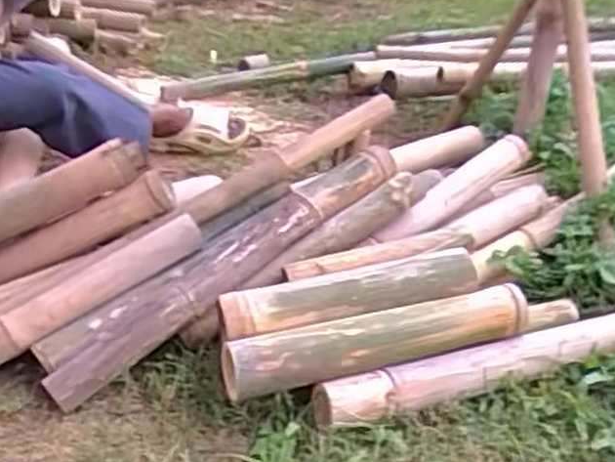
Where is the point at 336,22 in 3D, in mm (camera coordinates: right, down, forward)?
(106, -764, 2706)

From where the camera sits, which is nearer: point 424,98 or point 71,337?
point 71,337

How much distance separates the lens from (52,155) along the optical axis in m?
1.479

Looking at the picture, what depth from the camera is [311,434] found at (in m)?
0.921

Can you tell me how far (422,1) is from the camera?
2745mm

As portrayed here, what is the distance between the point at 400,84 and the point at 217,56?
2.655ft

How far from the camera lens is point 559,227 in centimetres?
124.9

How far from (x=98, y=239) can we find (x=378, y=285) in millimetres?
441

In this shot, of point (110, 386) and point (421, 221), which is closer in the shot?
point (110, 386)

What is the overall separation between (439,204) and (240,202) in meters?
0.323

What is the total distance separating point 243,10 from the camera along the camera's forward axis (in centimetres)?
278.6

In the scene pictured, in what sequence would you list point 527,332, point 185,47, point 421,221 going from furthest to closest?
point 185,47, point 421,221, point 527,332

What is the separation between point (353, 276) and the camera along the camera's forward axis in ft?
3.370

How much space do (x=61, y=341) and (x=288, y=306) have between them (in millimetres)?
319

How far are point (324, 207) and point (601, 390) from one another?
19.24 inches

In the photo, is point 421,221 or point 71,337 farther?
point 421,221

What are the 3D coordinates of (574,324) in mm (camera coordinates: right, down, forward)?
(396, 139, 1100)

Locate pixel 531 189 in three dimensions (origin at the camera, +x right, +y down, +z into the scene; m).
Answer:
(0.394, -0.074, 1.301)

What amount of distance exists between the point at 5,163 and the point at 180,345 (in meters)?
0.704

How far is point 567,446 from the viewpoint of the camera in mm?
952

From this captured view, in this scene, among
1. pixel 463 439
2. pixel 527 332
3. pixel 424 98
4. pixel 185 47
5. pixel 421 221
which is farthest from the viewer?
pixel 185 47

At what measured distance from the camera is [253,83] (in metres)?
2.026

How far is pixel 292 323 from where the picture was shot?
0.965 m
